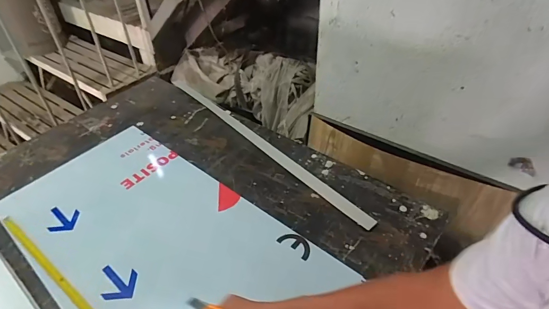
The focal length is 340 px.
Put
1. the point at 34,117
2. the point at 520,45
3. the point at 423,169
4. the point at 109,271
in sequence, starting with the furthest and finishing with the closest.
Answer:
the point at 34,117 → the point at 423,169 → the point at 109,271 → the point at 520,45

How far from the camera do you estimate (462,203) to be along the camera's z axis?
0.879 m

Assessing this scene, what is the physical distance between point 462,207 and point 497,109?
10.40 inches

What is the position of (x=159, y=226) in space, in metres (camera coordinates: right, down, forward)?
(-0.290, 0.182, 0.865)

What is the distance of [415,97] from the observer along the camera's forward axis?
0.854m

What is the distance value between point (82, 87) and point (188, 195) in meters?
0.907

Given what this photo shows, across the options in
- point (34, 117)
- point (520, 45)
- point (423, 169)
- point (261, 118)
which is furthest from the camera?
point (34, 117)

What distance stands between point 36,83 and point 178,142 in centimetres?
131.9

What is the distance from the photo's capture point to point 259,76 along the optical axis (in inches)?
52.88

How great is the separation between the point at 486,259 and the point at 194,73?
1.318 meters

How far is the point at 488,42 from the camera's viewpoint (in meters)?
0.708

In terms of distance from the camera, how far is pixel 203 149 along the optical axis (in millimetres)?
1063

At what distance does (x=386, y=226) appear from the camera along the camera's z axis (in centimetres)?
81.1

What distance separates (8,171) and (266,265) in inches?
33.96

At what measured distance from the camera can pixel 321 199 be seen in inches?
34.63

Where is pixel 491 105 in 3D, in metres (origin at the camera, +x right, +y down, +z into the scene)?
(0.488, -0.109, 0.770)

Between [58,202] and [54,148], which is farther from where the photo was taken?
[54,148]

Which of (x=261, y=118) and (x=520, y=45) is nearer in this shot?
(x=520, y=45)

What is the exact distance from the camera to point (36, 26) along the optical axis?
1.728m

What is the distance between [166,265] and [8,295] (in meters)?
0.327

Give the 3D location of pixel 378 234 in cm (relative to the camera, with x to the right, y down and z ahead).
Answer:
(24.4, 18.7, 80.0)

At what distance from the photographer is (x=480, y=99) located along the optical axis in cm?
77.5

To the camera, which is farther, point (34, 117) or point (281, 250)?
point (34, 117)
